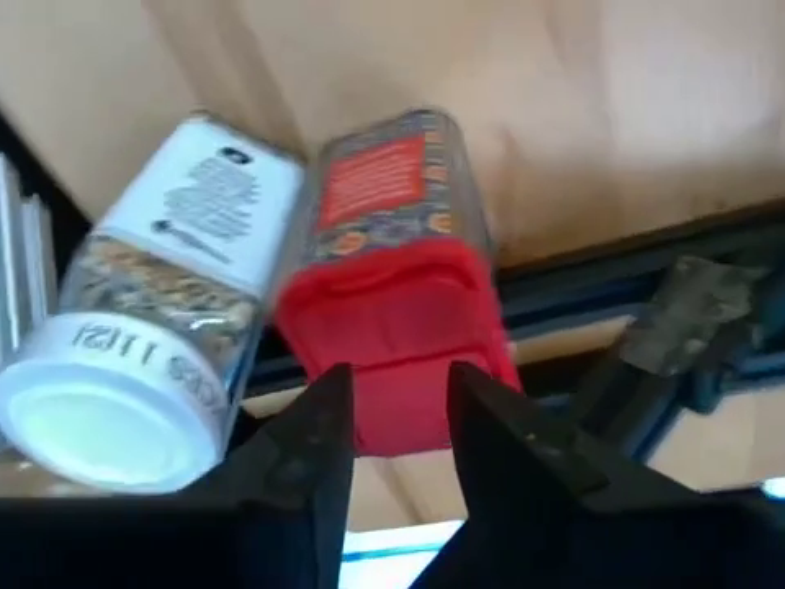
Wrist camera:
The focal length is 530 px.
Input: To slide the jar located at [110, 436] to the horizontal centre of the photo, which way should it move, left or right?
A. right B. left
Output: A. right
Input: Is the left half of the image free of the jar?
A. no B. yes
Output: A. no
